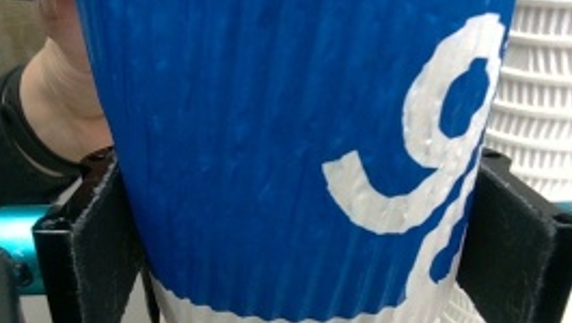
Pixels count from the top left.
> Which is the more distant of the surface at (96, 184) and the surface at (501, 143)?
[A] the surface at (501, 143)
[B] the surface at (96, 184)
[A] the surface at (501, 143)
> Guess how far the surface at (234, 54) is from the lens.
[A] 0.109 meters
[B] 0.062 meters
[B] 0.062 meters
> Looking at this photo, what's the depth of the surface at (301, 246)?
[A] 0.075 meters
[B] 0.157 meters
[C] 0.227 meters
[D] 0.108 meters
[A] 0.075 meters
